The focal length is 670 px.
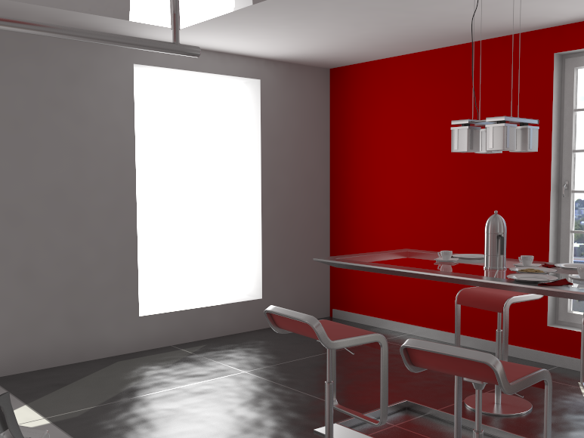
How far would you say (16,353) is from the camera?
5060 millimetres

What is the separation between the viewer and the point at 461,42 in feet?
18.5

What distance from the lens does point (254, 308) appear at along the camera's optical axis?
647 centimetres

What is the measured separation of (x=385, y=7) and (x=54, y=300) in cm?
328

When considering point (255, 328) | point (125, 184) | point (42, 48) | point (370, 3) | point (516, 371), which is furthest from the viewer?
point (255, 328)

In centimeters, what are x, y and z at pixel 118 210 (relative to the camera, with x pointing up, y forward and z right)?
(7, 554, -141)

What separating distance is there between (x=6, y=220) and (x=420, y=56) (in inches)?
147

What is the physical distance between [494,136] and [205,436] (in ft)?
7.39

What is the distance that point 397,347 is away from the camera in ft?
18.9

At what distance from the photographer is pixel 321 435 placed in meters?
3.76

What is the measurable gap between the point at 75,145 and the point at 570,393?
13.3 ft

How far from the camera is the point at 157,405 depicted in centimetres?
430

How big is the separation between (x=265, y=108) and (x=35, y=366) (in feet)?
10.0

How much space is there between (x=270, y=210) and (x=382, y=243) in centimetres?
114

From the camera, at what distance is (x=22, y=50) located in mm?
5008

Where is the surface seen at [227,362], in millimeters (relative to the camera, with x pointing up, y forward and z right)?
(-1142, 5308, -508)

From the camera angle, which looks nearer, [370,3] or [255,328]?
[370,3]

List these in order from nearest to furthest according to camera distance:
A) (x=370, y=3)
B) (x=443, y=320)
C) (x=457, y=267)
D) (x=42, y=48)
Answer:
(x=457, y=267)
(x=370, y=3)
(x=42, y=48)
(x=443, y=320)

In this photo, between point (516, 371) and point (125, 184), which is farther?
point (125, 184)

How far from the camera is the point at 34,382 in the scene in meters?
4.84

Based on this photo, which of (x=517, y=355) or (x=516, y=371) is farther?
(x=517, y=355)

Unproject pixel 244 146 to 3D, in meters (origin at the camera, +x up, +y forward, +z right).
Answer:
(0.72, 6.64, -0.47)

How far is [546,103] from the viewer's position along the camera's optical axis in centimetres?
512
